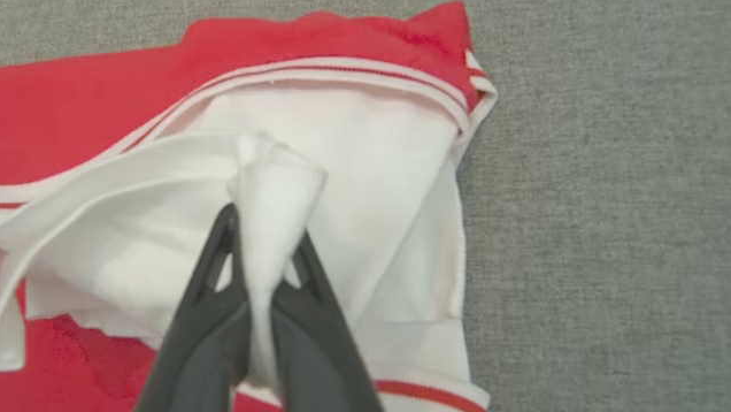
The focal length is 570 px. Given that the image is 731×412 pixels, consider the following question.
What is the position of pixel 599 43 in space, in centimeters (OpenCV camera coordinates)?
(7.2, -5.2, 19.4)

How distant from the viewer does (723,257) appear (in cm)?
17.4

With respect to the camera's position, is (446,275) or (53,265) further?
(446,275)

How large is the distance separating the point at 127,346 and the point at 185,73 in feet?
0.29

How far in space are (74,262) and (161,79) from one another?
83mm

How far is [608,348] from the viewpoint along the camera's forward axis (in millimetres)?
169

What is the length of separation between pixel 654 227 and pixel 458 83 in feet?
0.22

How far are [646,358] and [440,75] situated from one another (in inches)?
3.59

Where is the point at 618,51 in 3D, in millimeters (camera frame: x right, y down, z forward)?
(77, -48, 193)

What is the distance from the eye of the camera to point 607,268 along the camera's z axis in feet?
0.57

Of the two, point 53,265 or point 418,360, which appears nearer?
point 53,265

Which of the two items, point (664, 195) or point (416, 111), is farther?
point (664, 195)

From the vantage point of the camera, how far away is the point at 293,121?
0.14 m

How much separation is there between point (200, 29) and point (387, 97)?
8.6 centimetres

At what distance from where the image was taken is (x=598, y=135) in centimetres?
18.5

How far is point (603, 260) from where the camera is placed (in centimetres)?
17.5

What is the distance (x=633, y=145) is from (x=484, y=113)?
4.2 centimetres

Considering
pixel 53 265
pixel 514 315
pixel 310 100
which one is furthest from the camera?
pixel 514 315

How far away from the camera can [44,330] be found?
0.16m

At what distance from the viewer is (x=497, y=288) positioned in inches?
6.85

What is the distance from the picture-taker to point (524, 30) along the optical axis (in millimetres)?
197

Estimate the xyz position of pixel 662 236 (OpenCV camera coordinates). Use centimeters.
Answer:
(7.9, 0.8, 17.6)

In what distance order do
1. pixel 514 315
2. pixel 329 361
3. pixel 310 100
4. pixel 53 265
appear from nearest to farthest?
1. pixel 329 361
2. pixel 53 265
3. pixel 310 100
4. pixel 514 315
